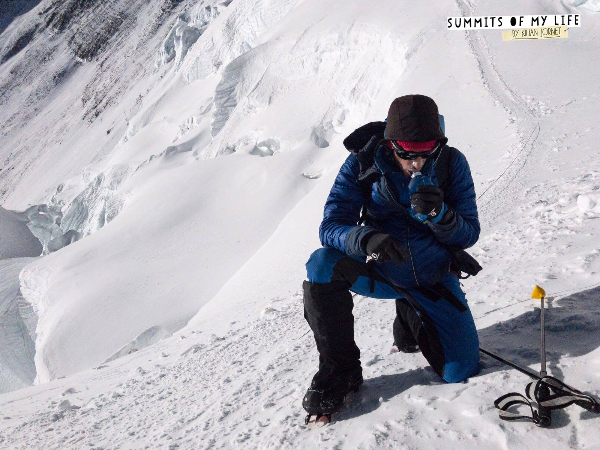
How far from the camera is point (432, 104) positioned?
5.81 feet

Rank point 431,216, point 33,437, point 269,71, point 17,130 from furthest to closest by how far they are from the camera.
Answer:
point 17,130
point 269,71
point 33,437
point 431,216

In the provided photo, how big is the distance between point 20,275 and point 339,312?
50.3ft

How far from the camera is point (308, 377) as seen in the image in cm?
229

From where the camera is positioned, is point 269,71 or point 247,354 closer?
point 247,354

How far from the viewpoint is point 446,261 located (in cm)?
197

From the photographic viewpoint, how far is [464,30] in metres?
11.0

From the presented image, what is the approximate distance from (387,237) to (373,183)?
1.25 ft

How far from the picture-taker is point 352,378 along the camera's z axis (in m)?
1.85

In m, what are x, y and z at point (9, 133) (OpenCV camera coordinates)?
(-30.79, -9.71, 48.41)

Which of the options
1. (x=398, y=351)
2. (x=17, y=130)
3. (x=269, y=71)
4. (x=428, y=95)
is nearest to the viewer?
(x=398, y=351)

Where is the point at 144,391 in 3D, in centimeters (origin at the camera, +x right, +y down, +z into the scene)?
(-101, 109, 299)

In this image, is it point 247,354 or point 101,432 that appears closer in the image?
point 101,432

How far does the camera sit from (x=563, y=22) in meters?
10.4

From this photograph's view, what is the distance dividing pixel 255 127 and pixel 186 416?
1228 centimetres

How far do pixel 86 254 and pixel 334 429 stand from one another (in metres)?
11.4

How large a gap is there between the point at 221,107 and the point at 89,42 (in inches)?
1583

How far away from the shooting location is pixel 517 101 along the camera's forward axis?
7172 millimetres

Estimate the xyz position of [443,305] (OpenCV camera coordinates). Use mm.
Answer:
(599, 334, 1909)

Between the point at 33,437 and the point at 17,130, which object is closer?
the point at 33,437

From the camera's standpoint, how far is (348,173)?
2.00m

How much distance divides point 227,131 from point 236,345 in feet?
42.0

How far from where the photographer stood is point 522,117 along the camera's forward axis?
21.1 feet
